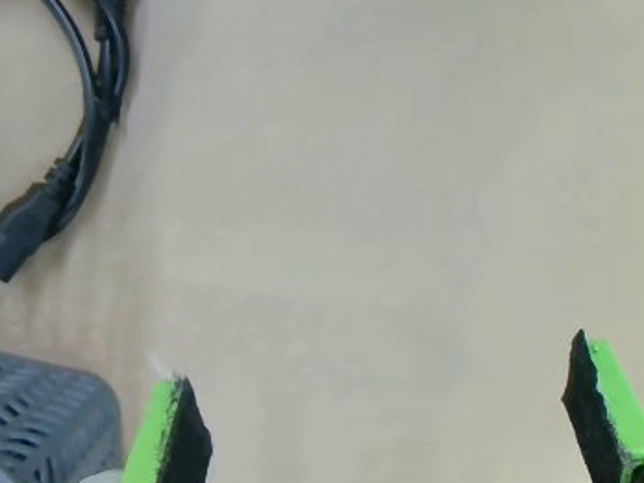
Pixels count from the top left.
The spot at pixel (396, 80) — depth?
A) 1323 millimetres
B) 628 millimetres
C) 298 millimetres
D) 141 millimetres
C
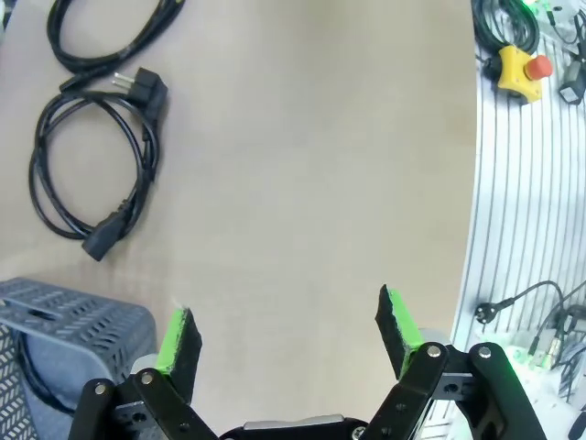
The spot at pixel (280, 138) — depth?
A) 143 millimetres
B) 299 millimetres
B
